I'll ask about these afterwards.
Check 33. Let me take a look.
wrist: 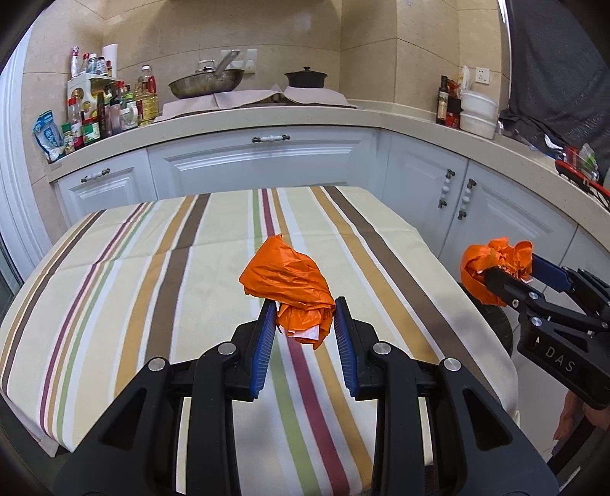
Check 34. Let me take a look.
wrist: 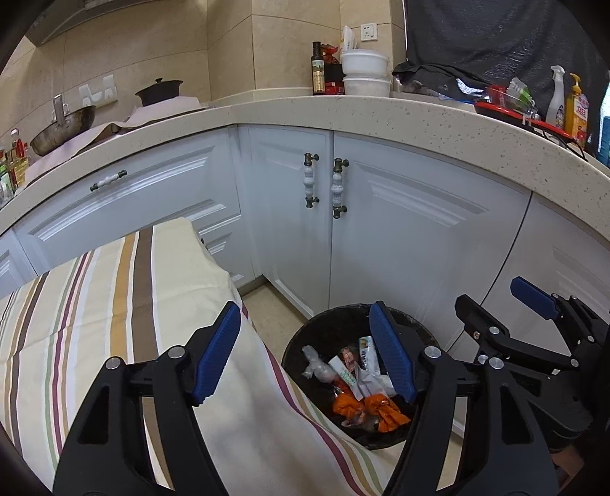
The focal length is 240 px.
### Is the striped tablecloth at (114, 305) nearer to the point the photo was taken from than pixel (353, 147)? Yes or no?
yes

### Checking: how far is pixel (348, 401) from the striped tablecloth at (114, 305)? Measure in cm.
The distance is about 37.5 cm.

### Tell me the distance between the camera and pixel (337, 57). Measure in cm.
Roughly 67.6 cm.

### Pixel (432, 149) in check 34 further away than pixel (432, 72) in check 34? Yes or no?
no

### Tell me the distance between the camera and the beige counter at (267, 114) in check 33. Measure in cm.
The beige counter at (267, 114) in check 33 sits about 60.2 cm away.

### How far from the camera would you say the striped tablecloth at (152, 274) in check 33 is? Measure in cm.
The striped tablecloth at (152, 274) in check 33 sits about 26.3 cm away.

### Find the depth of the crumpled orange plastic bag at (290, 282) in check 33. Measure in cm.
It's 11.2 cm away.

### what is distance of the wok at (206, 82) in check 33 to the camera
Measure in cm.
The wok at (206, 82) in check 33 sits about 61.7 cm away.

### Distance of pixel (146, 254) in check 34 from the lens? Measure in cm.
28.8 cm or so.

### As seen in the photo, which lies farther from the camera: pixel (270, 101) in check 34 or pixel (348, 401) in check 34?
The more distant is pixel (270, 101) in check 34.

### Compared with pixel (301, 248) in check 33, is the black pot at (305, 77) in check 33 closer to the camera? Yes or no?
no

